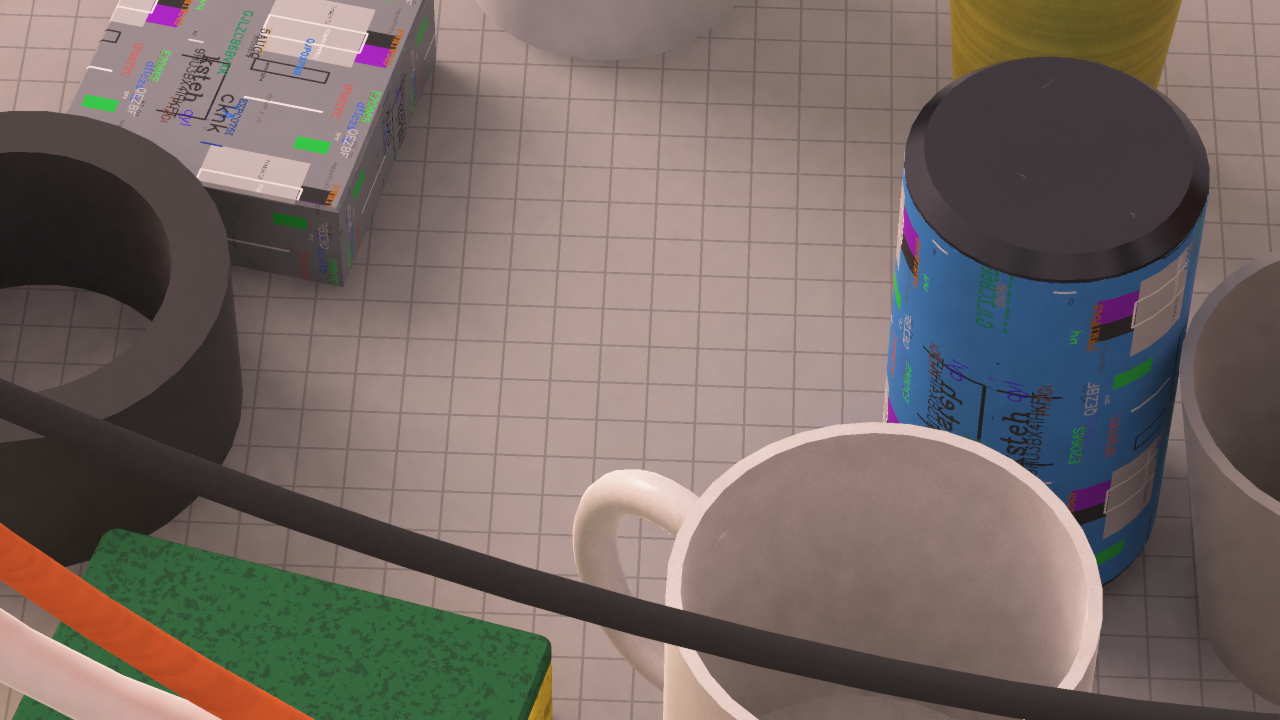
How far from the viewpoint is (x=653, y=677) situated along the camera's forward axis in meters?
0.94

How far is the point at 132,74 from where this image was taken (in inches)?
41.41

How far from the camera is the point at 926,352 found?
93.0 cm

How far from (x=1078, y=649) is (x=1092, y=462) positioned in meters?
0.07

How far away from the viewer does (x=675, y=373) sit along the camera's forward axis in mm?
1028

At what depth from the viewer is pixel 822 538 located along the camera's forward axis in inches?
36.01

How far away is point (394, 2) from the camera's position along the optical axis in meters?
1.07

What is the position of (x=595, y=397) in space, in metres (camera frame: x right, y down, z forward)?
(-0.011, 0.009, 1.023)

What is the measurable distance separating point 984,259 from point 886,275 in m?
0.15

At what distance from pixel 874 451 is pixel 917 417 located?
0.06 meters

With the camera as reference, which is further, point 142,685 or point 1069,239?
point 1069,239

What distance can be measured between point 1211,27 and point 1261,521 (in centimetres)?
23.6

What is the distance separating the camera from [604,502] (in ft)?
2.97

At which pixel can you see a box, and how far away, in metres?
(271,112), 1.044 metres

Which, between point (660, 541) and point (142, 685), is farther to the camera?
point (660, 541)

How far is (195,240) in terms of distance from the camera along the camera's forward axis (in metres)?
0.99

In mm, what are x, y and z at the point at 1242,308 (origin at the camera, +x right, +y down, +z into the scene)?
(135, -12, 946)

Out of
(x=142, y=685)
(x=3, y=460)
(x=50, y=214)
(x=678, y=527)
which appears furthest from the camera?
(x=50, y=214)
